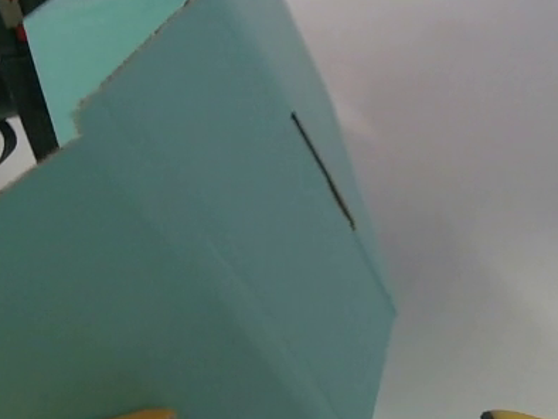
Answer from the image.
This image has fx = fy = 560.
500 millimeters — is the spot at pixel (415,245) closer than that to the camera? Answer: Yes
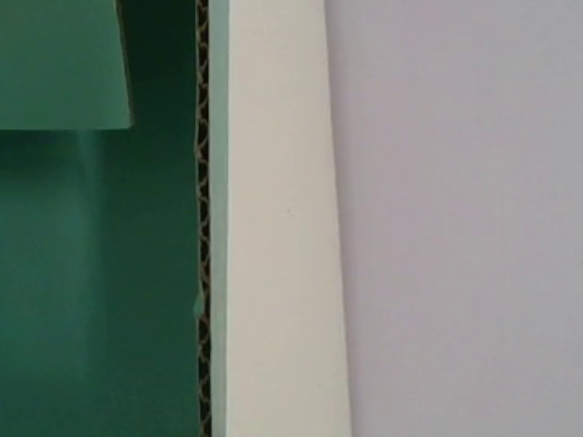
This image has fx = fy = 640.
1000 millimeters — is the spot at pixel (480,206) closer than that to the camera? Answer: Yes
